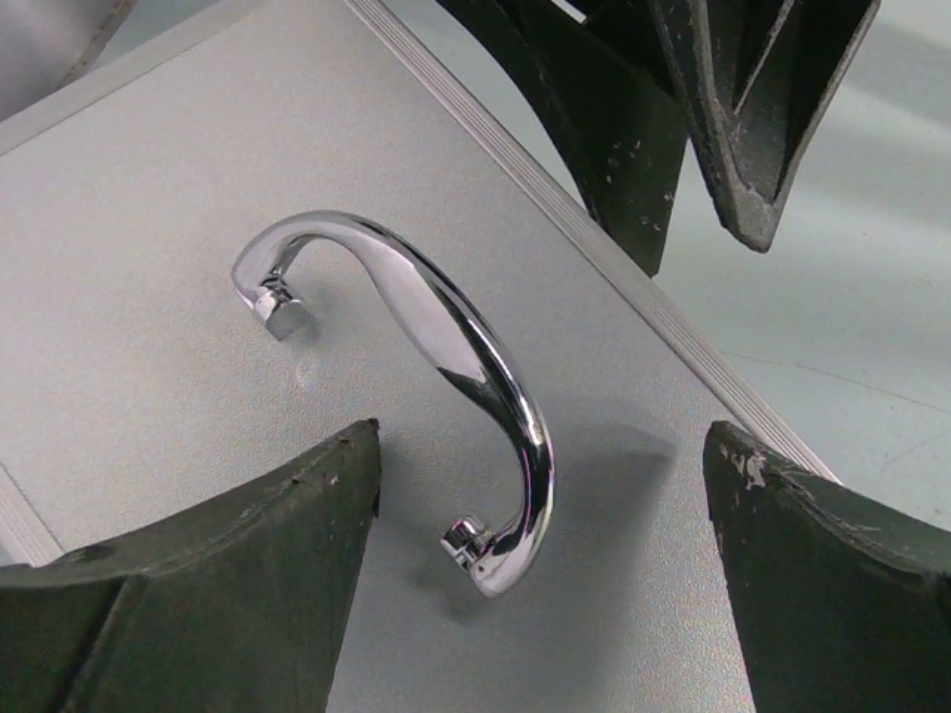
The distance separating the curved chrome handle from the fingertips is 4.2 cm.
